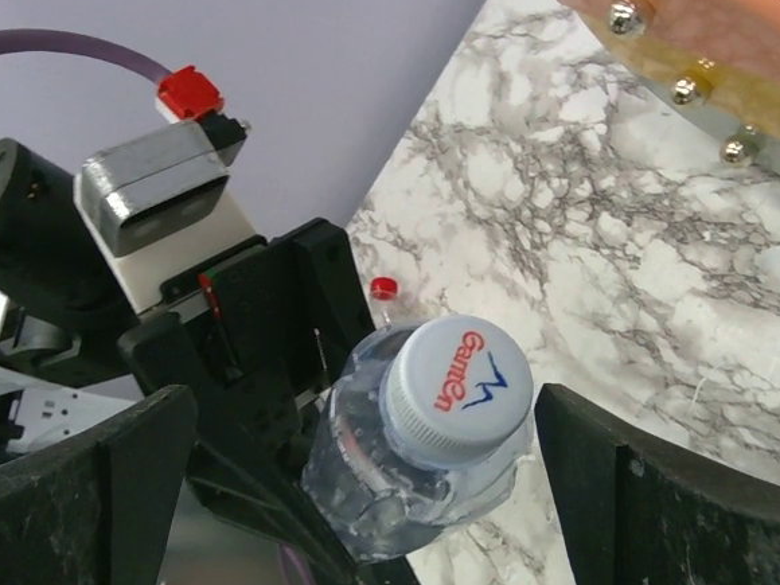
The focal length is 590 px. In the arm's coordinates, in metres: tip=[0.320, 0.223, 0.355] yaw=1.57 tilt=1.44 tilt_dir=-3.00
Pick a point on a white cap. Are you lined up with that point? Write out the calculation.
White cap: at (455, 385)
Going straight down, the gripper lands at: (376, 397)
Gap right in the image ≈ 0.028 m
Gap up in the image ≈ -0.006 m, after correcting for the viewing angle (in raw pixels, the point is above the landing spot)
Image right, in the arm's axes = (cos(yaw), sin(yaw)) = (cos(1.57), sin(1.57)) = (0.001, 1.000)
Image up, in the arm's axes = (-sin(yaw), cos(yaw)) = (-1.000, 0.001)
Move = gap right * image right + gap up * image up = 0.028 * (0.001, 1.000) + (-0.006) * (-1.000, 0.001) = (0.006, 0.028) m
New position = tip + move = (0.320, 0.223) + (0.006, 0.028) = (0.326, 0.251) m
Length of the move = sqrt(0.006^2 + 0.028^2) = 0.029 m
Lined up (within 0.02 m)? 0.029 >= 0.02, so no
